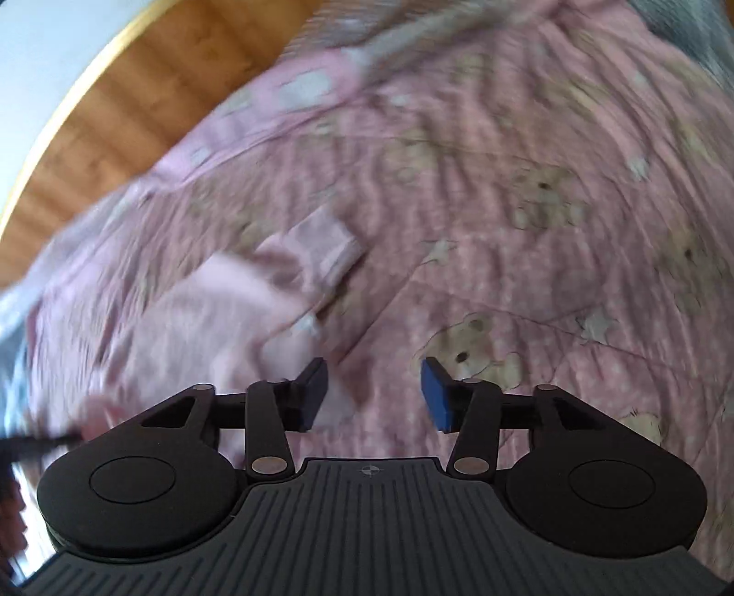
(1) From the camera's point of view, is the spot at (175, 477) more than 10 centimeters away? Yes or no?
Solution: no
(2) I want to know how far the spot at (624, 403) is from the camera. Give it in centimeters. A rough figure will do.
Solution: about 13 centimeters
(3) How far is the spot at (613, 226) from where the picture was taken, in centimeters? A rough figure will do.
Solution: about 17 centimeters
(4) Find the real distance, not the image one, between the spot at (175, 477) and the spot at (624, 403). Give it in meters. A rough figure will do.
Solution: about 0.18 meters
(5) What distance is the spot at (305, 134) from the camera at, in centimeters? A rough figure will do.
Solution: about 32 centimeters
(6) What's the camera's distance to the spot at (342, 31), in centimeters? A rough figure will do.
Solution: about 30 centimeters
